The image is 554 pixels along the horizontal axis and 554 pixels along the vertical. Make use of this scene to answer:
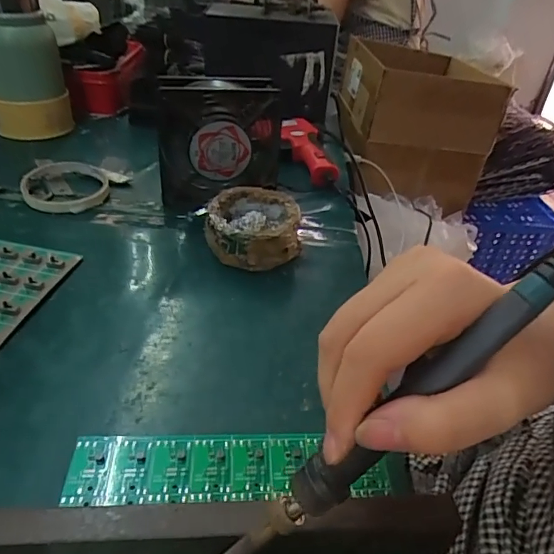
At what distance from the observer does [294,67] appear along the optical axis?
670 mm

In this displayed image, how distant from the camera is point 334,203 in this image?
1.730ft

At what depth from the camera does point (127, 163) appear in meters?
0.573

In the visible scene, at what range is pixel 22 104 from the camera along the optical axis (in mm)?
557

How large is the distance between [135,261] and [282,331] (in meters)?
0.147

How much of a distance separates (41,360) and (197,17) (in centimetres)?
52.2

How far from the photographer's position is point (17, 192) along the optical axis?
1.562ft

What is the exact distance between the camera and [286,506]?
0.607 ft

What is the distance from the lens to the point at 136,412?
0.288 meters

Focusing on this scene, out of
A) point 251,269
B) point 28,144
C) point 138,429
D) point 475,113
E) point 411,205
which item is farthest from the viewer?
point 475,113

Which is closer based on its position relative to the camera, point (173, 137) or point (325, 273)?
point (325, 273)

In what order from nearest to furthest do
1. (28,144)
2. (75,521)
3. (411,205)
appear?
1. (75,521)
2. (28,144)
3. (411,205)

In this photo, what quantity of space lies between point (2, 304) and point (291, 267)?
22.7cm

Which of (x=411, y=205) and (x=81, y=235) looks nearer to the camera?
(x=81, y=235)

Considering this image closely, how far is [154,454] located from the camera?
0.254m

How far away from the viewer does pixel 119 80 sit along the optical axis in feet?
2.116

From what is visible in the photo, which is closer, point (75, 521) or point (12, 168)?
point (75, 521)

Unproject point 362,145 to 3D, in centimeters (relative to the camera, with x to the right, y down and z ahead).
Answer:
(17.0, -26.2, 93.2)

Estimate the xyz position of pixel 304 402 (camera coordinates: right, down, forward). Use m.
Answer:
(0.018, 0.081, 0.305)

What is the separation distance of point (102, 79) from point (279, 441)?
576 mm

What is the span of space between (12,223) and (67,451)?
0.256m

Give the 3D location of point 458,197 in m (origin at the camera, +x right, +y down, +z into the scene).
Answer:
(0.394, -0.173, 1.019)

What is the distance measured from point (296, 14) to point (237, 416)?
0.572 metres
